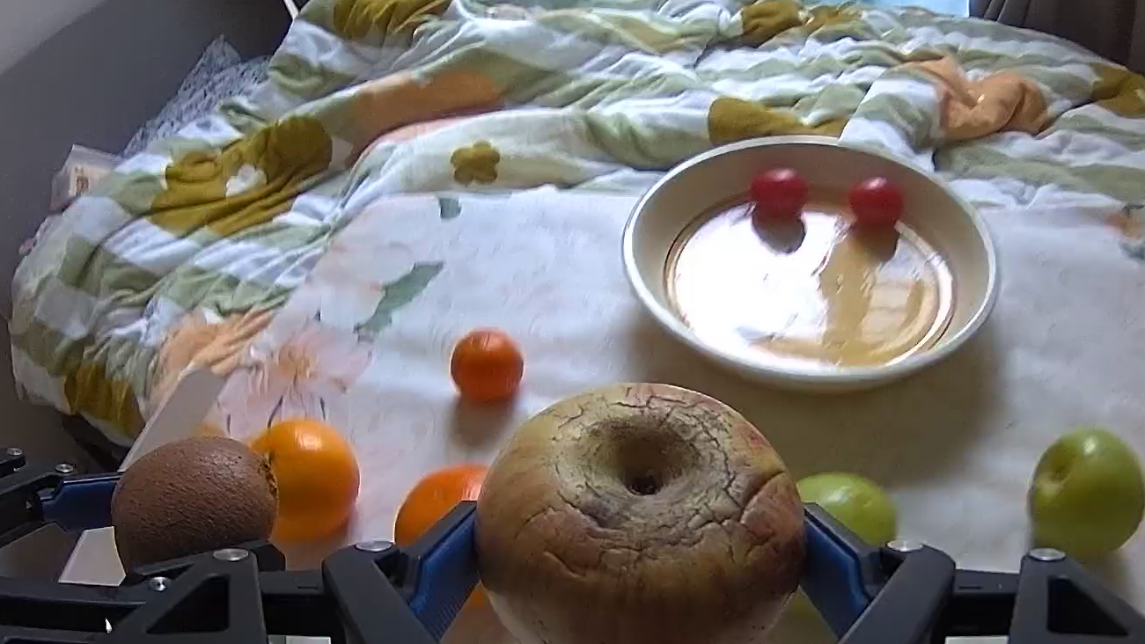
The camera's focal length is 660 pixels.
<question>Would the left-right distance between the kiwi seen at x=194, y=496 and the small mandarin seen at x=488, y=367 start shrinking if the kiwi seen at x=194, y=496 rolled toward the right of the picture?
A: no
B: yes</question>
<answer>B</answer>
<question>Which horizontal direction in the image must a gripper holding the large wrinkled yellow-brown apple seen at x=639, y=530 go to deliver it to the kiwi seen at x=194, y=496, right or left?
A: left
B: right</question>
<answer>A</answer>
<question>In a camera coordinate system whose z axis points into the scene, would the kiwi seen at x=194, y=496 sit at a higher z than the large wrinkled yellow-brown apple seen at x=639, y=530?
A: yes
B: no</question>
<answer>A</answer>
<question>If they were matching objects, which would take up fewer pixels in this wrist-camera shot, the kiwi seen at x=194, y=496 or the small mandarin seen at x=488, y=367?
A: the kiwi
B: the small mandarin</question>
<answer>B</answer>
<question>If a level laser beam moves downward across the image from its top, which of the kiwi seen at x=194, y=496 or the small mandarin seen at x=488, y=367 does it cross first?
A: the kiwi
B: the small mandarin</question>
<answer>B</answer>
